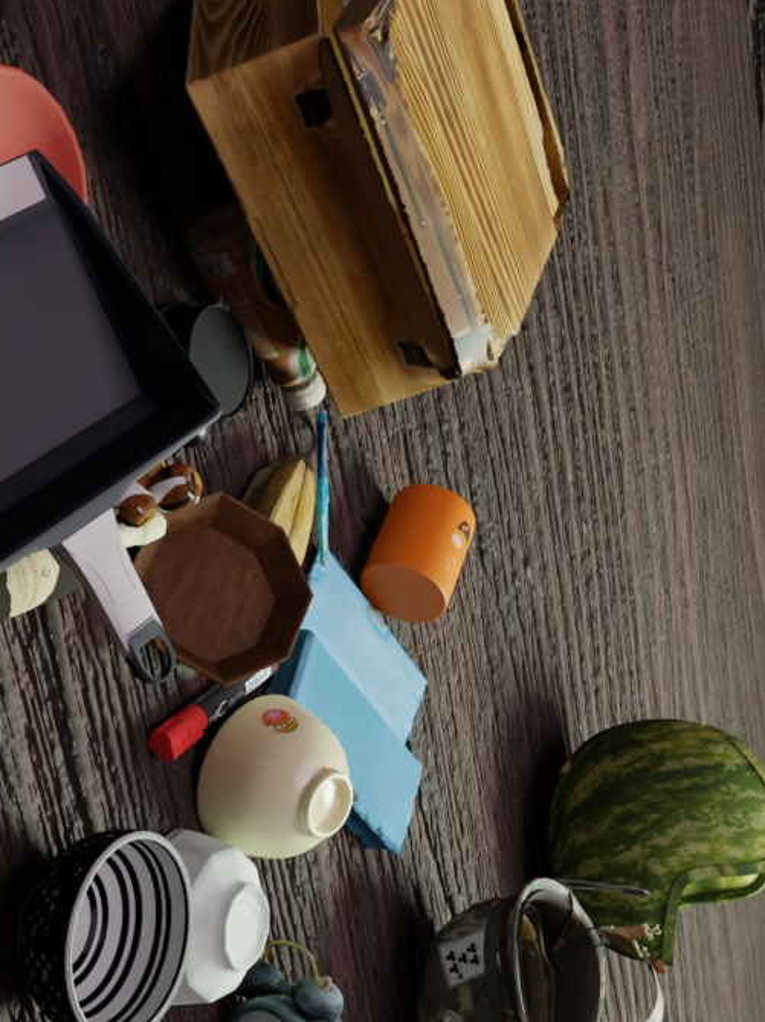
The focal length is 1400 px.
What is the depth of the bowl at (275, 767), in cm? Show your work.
Edge pixels: (275, 694), (275, 859)
Real size parallel to the image plane ≈ 11.7 cm
Size in pixels = 859 − 694 = 165 px
Distance = focal length × real size / size in pixels = 1400 × 11.7 / 165 = 99.3 cm
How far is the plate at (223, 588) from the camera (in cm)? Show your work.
Edge pixels: (191, 504), (266, 668)
Real size parallel to the image plane ≈ 12.2 cm
Size in pixels = √((266 − 191)² + (668 − 504)²) = 180 px
Distance = focal length × real size / size in pixels = 1400 × 12.2 / 180 = 94.9 cm
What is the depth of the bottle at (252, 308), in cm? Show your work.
Edge pixels: (209, 211), (308, 414)
Real size parallel to the image plane ≈ 16.6 cm
Size in pixels = √((308 − 209)² + (414 − 211)²) = 226 px
Distance = focal length × real size / size in pixels = 1400 × 16.6 / 226 = 102.8 cm
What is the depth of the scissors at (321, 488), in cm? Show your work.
Edge pixels: (323, 412), (322, 564)
Real size parallel to the image plane ≈ 11.9 cm
Size in pixels = √((323 − 322)² + (564 − 412)²) = 152 px
Distance = focal length × real size / size in pixels = 1400 × 11.9 / 152 = 109.6 cm
